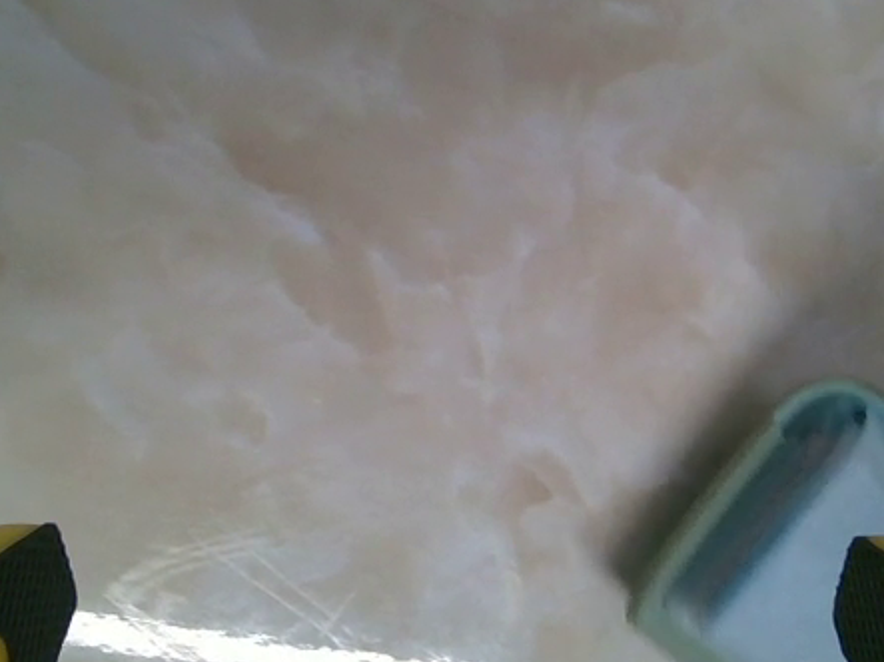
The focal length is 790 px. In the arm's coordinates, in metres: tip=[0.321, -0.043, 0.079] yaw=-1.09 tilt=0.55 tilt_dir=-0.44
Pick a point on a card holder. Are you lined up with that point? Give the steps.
Card holder: pixel (815, 533)
Where the gripper would land: (303, 417)
Gap right in the image ≈ 0.115 m
Gap up in the image ≈ -0.036 m
Image right, in the arm's axes = (cos(yaw), sin(yaw)) = (cos(-1.09), sin(-1.09)) = (0.462, -0.887)
Image up, in the arm's axes = (-sin(yaw), cos(yaw)) = (0.887, 0.462)
Move = gap right * image right + gap up * image up = 0.115 * (0.462, -0.887) + (-0.036) * (0.887, 0.462) = (0.021, -0.119) m
New position = tip + move = (0.321, -0.043) + (0.021, -0.119) = (0.342, -0.162) m
Length of the move = sqrt(0.021^2 + (-0.119)^2) = 0.121 m
Lined up (within 0.02 m)? 0.121 >= 0.02, so no
